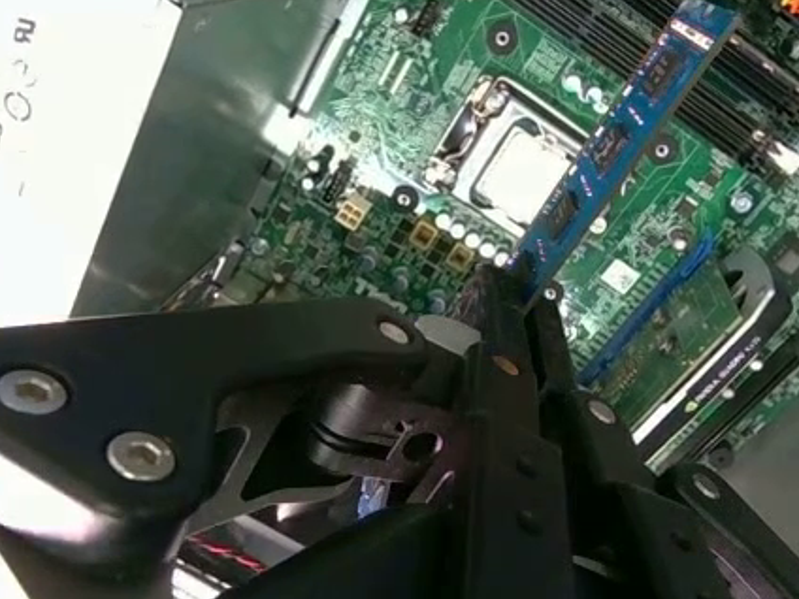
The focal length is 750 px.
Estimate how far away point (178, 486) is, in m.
0.07
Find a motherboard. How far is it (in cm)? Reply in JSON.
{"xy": [777, 219], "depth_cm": 29.7}
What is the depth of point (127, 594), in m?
0.07
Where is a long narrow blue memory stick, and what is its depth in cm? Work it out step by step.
Pixel: (701, 27)
Edges: (522, 272), (716, 5)
Span in pixels = √((716 − 522)² + (272 − 5)²) = 330 px
Actual span ≈ 6.4 cm
Distance from the camera = focal length × actual span ÷ span in pixels = 750 × 6.4 ÷ 330 = 14.5 cm
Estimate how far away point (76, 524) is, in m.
0.07
